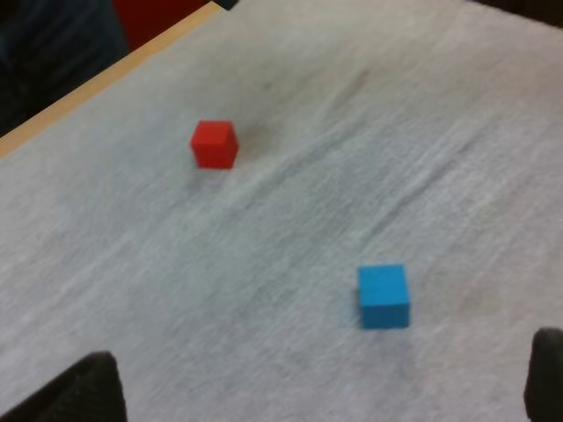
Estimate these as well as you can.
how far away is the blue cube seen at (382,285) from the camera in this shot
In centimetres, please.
Approximately 41.4 centimetres.
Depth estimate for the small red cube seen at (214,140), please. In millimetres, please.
The camera is 559 millimetres from the small red cube seen at (214,140).
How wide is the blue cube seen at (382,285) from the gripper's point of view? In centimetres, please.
Probably around 3.7 centimetres.
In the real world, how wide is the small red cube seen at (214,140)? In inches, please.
Close to 2.0 inches.
